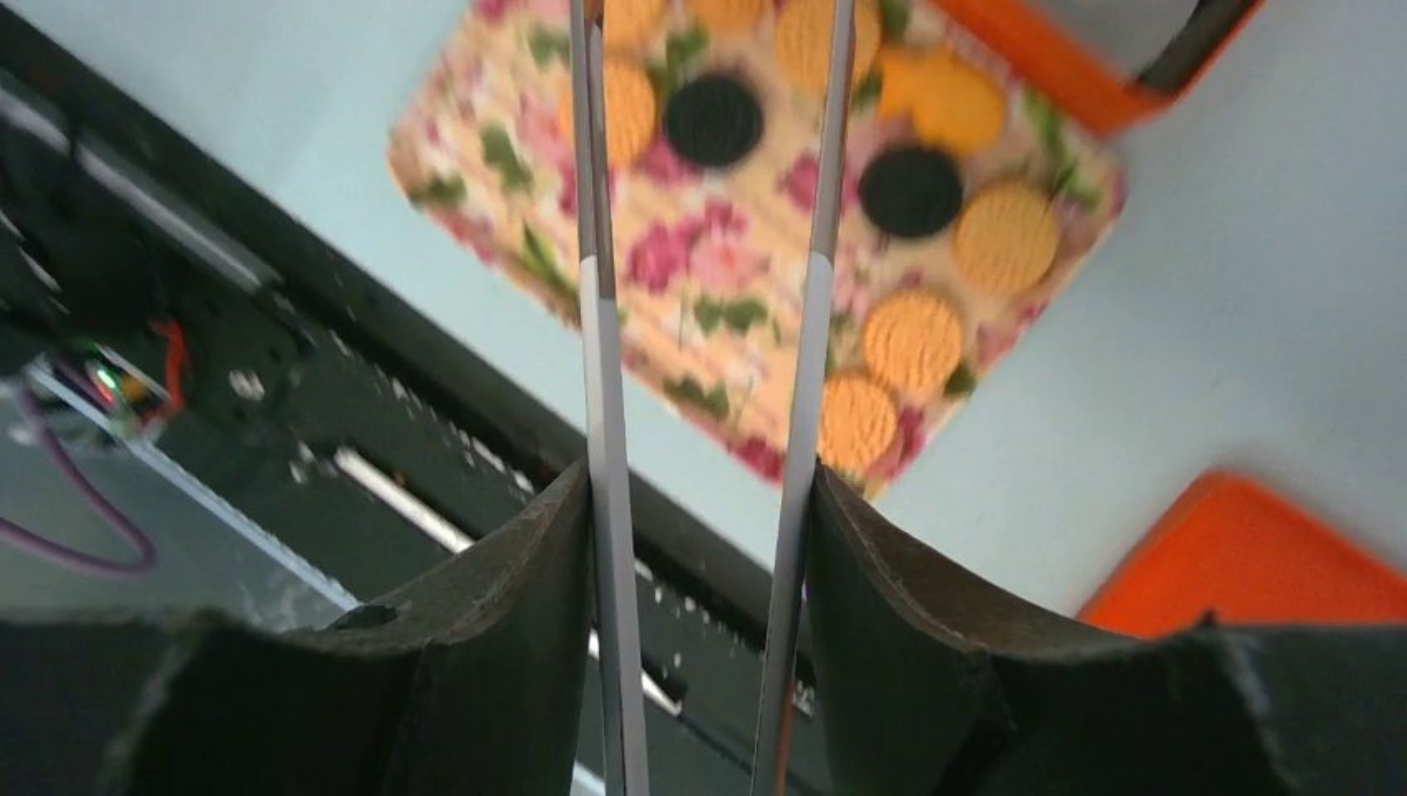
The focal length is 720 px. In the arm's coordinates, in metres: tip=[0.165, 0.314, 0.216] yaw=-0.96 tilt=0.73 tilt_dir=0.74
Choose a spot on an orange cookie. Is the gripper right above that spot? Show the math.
Orange cookie: pixel (856, 402)
Where the gripper would land: (753, 362)
Offset right in the picture: about 0.050 m
Offset up in the picture: about -0.017 m
Picture right, in the arm's axes = (cos(yaw), sin(yaw)) = (cos(-0.96), sin(-0.96)) = (0.574, -0.819)
Picture up, in the arm's axes = (-sin(yaw), cos(yaw)) = (0.819, 0.574)
Move = offset right * picture right + offset up * picture up = 0.050 * (0.574, -0.819) + (-0.017) * (0.819, 0.574) = (0.015, -0.051) m
New position = tip + move = (0.165, 0.314) + (0.015, -0.051) = (0.180, 0.263) m
Length of the move = sqrt(0.015^2 + (-0.051)^2) = 0.053 m
Lined up (within 0.02 m)? 0.053 >= 0.02, so no
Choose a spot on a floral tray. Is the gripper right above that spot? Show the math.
Floral tray: pixel (710, 228)
Where the gripper would land: (753, 362)
Offset right in the picture: about -0.022 m
Offset up in the picture: about 0.065 m
Picture right, in the arm's axes = (cos(yaw), sin(yaw)) = (cos(-0.96), sin(-0.96)) = (0.574, -0.819)
Picture up, in the arm's axes = (-sin(yaw), cos(yaw)) = (0.819, 0.574)
Move = offset right * picture right + offset up * picture up = -0.022 * (0.574, -0.819) + 0.065 * (0.819, 0.574) = (0.041, 0.055) m
New position = tip + move = (0.165, 0.314) + (0.041, 0.055) = (0.206, 0.369) m
Length of the move = sqrt(0.041^2 + 0.055^2) = 0.069 m
Lined up (within 0.02 m)? 0.069 >= 0.02, so no
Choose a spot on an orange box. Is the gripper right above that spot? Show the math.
Orange box: pixel (1105, 100)
Where the gripper would land: (753, 362)
Offset right in the picture: about 0.141 m
Offset up in the picture: about 0.112 m
Picture right, in the arm's axes = (cos(yaw), sin(yaw)) = (cos(-0.96), sin(-0.96)) = (0.574, -0.819)
Picture up, in the arm's axes = (-sin(yaw), cos(yaw)) = (0.819, 0.574)
Move = offset right * picture right + offset up * picture up = 0.141 * (0.574, -0.819) + 0.112 * (0.819, 0.574) = (0.173, -0.051) m
New position = tip + move = (0.165, 0.314) + (0.173, -0.051) = (0.338, 0.263) m
Length of the move = sqrt(0.173^2 + (-0.051)^2) = 0.180 m
Lined up (within 0.02 m)? 0.180 >= 0.02, so no
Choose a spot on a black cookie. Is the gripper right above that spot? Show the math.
Black cookie: pixel (911, 181)
Where the gripper would land: (753, 362)
Offset right in the picture: about 0.070 m
Offset up in the picture: about 0.085 m
Picture right, in the arm's axes = (cos(yaw), sin(yaw)) = (cos(-0.96), sin(-0.96)) = (0.574, -0.819)
Picture up, in the arm's axes = (-sin(yaw), cos(yaw)) = (0.819, 0.574)
Move = offset right * picture right + offset up * picture up = 0.070 * (0.574, -0.819) + 0.085 * (0.819, 0.574) = (0.110, -0.009) m
New position = tip + move = (0.165, 0.314) + (0.110, -0.009) = (0.275, 0.305) m
Length of the move = sqrt(0.110^2 + (-0.009)^2) = 0.110 m
Lined up (within 0.02 m)? 0.110 >= 0.02, so no
